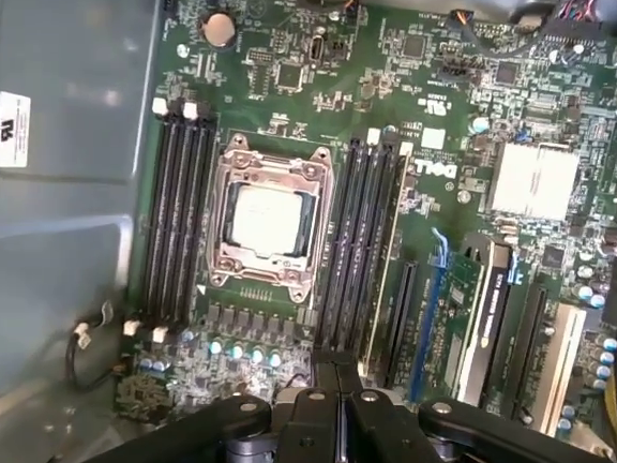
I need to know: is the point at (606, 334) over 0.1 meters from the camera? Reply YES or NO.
YES

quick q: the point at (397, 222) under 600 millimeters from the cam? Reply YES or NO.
YES

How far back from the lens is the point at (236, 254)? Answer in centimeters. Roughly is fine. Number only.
27

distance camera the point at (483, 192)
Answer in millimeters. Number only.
266

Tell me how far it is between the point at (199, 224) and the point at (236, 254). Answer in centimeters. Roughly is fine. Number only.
3

